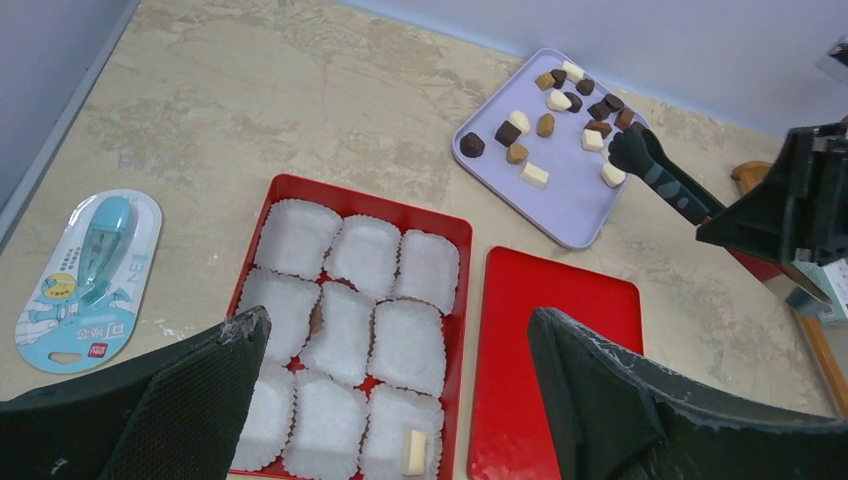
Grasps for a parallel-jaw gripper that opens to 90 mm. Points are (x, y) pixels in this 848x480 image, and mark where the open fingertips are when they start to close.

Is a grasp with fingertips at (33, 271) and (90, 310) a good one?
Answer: No

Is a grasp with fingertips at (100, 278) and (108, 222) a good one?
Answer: No

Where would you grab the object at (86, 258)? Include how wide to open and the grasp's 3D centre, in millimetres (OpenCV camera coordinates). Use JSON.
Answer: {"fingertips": [[69, 244], [138, 255]], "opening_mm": 54, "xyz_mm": [-287, 5, 375]}

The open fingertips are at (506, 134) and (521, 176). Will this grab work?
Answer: No

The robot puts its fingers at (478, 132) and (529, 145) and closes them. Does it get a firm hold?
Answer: Yes

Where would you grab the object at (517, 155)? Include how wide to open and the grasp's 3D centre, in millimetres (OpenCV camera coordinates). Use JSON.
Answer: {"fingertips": [[496, 150], [524, 142]], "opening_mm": 49, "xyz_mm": [107, -130, 571]}

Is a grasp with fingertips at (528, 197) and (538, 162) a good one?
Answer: Yes

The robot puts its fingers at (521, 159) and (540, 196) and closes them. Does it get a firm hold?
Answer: No

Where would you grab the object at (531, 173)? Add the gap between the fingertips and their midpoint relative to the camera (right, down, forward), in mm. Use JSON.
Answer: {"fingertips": [[528, 195], [532, 161]], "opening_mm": 57, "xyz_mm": [130, -87, 560]}

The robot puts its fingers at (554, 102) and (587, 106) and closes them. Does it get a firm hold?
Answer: No

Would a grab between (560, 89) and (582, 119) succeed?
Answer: Yes

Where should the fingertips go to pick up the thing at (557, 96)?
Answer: [[537, 99], [585, 108]]

